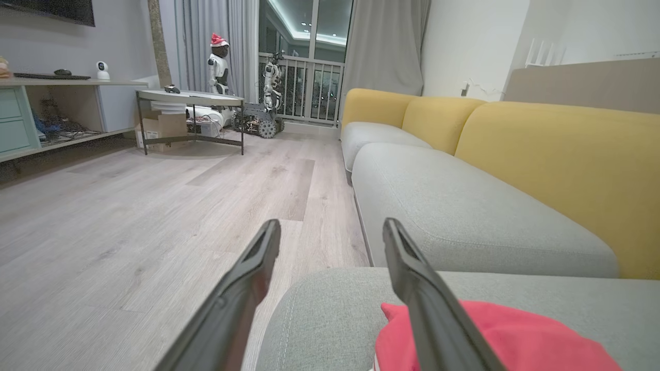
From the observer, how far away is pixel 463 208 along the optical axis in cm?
68.5

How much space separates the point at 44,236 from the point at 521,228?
156.1 cm

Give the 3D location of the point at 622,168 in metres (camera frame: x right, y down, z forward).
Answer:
(0.771, -0.045, 0.650)

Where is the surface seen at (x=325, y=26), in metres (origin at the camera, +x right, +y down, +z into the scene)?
(-0.062, -2.130, 3.409)

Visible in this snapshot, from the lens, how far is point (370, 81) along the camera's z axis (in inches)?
128.65

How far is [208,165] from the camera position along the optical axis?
6.131 ft

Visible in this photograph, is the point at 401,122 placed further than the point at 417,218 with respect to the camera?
Yes

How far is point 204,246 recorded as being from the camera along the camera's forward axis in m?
0.986

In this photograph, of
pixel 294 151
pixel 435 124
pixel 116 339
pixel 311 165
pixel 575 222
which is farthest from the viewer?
pixel 294 151

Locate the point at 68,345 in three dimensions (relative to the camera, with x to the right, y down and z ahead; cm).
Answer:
(-61.0, 37.3, 56.9)

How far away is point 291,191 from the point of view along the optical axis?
1591mm

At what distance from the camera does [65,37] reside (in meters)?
1.670

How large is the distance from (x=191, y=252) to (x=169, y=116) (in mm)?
1520

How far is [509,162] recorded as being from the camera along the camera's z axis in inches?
42.78

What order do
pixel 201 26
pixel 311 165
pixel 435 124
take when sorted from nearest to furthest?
pixel 435 124 < pixel 311 165 < pixel 201 26

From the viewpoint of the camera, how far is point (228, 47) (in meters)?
2.987

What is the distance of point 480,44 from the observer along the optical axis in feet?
6.374

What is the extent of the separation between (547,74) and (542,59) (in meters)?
0.415

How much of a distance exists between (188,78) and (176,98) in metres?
1.568

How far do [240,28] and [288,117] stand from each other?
124.4 cm

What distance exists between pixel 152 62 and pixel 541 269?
3.290m

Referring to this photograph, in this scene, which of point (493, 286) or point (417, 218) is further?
point (417, 218)

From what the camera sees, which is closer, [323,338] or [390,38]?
[323,338]
